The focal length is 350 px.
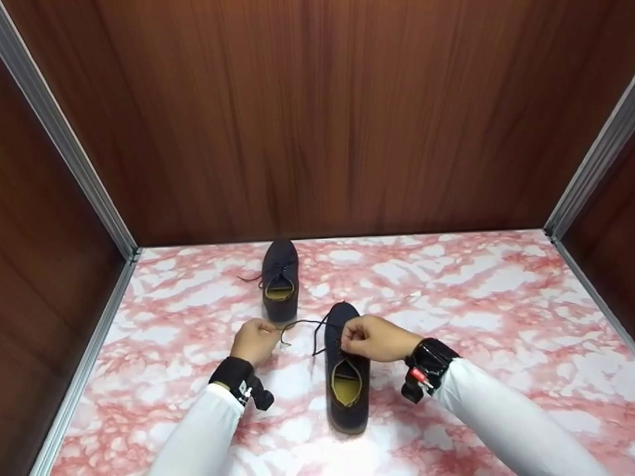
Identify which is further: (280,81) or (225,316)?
(225,316)

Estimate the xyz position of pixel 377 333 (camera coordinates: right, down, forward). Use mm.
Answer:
(98, 157, 577)

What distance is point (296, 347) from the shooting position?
74.4cm

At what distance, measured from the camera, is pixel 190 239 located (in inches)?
38.74

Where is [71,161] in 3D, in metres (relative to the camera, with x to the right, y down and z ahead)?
(-0.558, -0.175, 0.750)

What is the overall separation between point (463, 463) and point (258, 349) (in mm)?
389

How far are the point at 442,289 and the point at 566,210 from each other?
408 millimetres

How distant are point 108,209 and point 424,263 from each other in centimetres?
83.0

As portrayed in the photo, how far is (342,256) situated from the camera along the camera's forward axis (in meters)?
0.930

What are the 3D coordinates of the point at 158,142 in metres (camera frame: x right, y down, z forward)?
(-0.365, -0.217, 0.773)

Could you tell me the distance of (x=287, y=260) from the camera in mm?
815

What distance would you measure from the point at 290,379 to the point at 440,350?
30.9cm

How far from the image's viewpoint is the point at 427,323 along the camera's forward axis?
78.5 centimetres

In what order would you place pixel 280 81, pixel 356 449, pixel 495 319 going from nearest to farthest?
pixel 356 449
pixel 280 81
pixel 495 319

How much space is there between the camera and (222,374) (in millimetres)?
561

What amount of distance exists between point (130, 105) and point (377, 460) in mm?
829

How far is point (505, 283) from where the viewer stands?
0.857 metres

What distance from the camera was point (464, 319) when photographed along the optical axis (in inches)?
31.07

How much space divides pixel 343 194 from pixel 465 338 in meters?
0.432

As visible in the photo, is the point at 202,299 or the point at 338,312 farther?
the point at 202,299

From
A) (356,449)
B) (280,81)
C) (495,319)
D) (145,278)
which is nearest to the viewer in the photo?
(356,449)

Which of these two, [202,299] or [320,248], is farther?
[320,248]

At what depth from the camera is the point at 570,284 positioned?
85.6cm
